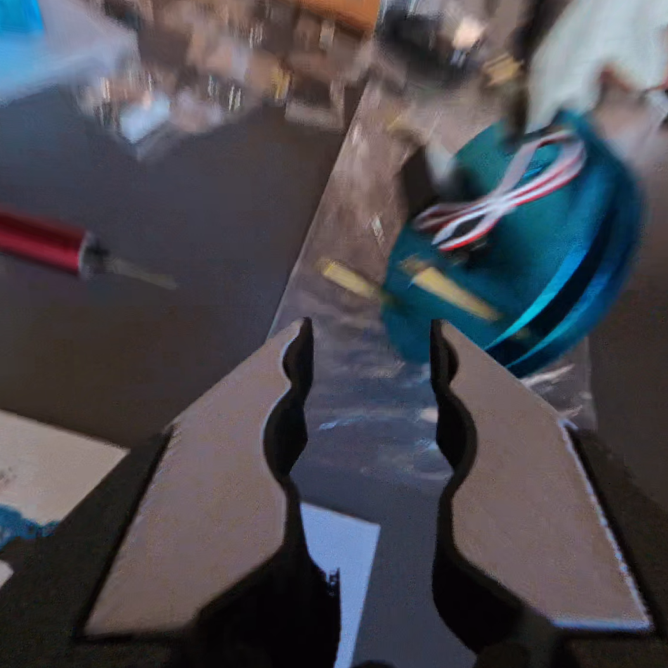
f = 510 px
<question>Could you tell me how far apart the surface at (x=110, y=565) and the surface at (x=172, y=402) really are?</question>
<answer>15.6cm</answer>
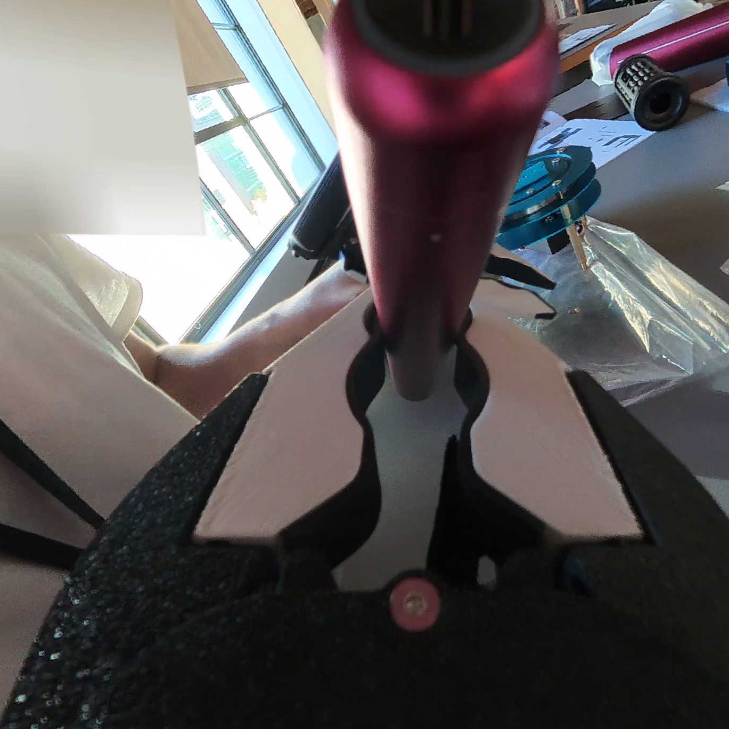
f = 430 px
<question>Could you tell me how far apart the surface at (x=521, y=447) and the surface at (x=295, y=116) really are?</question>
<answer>550.3cm</answer>
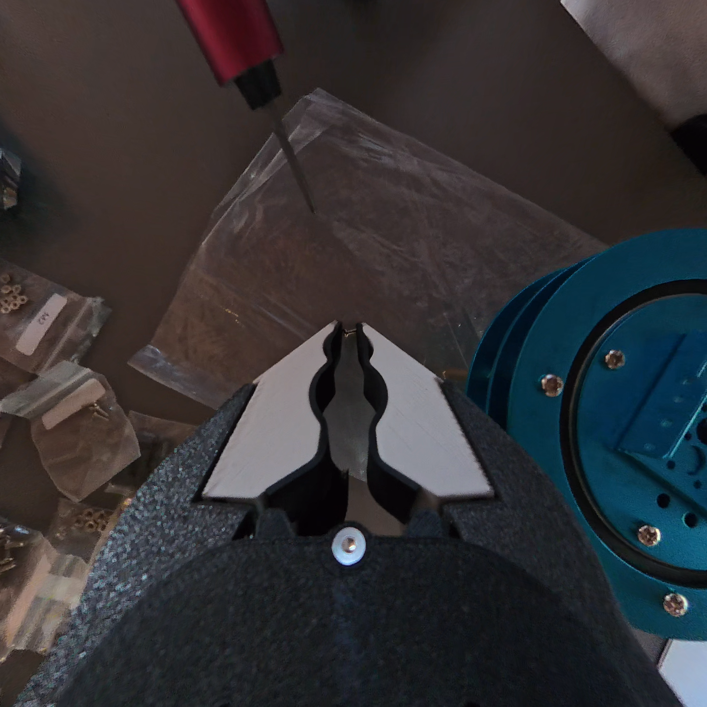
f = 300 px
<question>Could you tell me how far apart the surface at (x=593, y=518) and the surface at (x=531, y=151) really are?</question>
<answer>18.3cm</answer>
